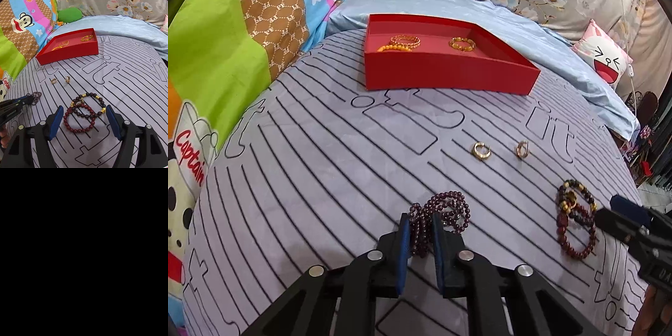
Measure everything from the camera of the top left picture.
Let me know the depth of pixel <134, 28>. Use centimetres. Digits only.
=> 36.7
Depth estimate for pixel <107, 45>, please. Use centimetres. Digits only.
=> 29.6
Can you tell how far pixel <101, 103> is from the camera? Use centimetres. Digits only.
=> 15.1
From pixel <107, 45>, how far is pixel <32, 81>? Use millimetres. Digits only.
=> 322
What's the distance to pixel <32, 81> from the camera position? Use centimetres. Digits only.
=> 24.6
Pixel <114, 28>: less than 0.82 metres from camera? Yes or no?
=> Yes.
